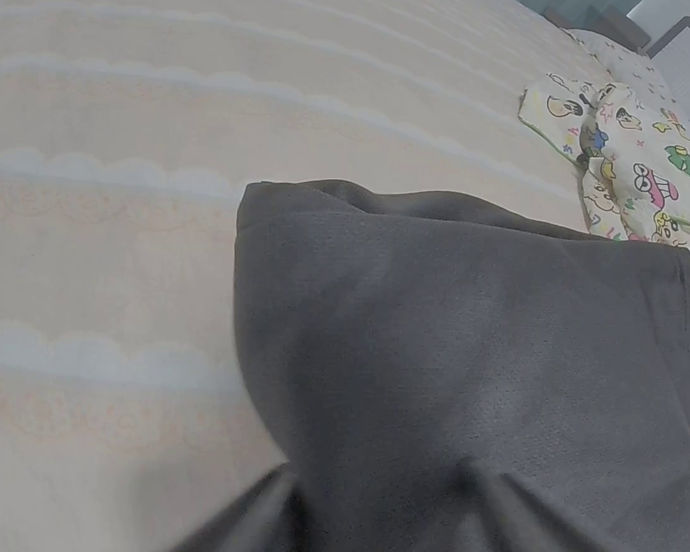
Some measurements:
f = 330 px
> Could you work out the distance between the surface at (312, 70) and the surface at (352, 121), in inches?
Just about 2.0 inches.
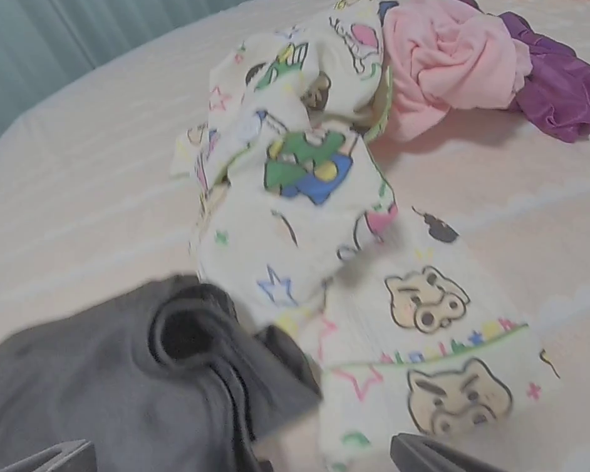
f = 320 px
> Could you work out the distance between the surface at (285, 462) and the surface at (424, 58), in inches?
Just about 10.4 inches.
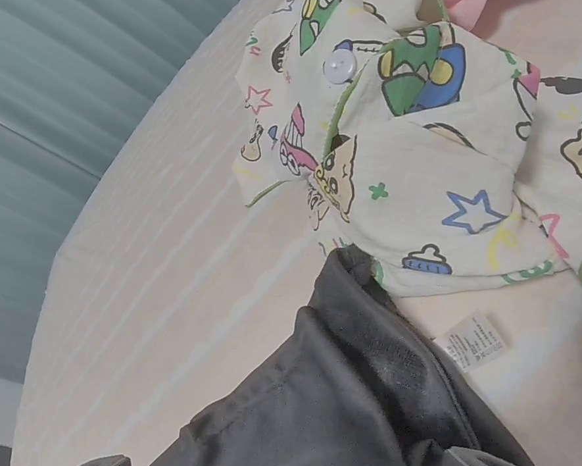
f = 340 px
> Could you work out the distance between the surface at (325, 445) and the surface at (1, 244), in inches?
Just about 76.9 inches.
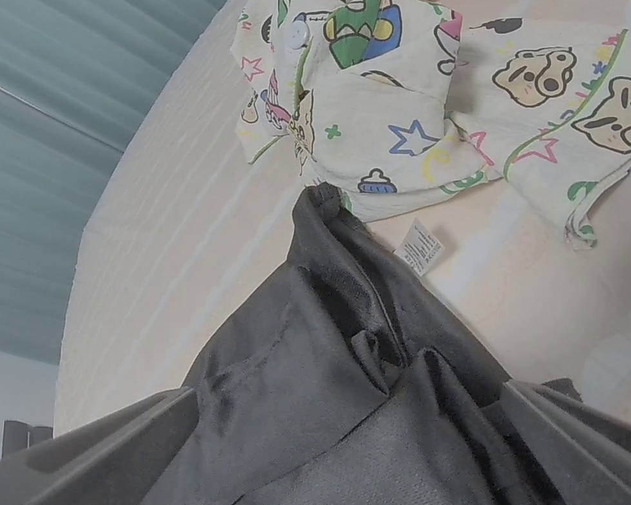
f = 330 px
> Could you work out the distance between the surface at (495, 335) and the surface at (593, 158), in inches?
Just about 3.3 inches.
